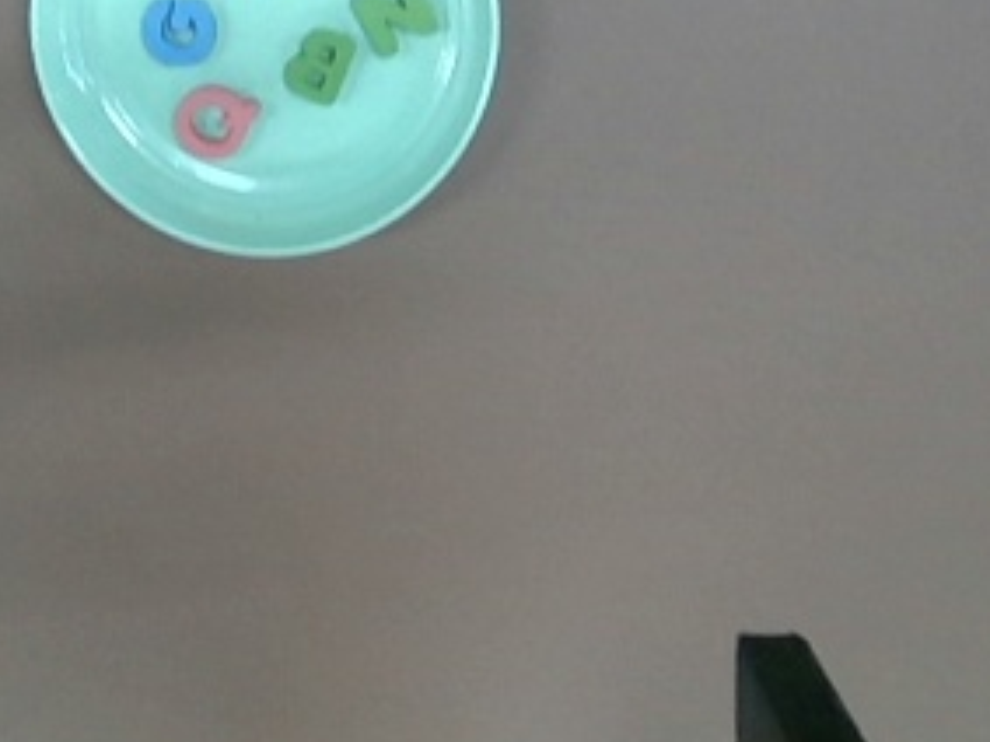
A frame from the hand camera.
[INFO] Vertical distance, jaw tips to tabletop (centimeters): 45.3
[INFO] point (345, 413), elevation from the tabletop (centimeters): 0.0
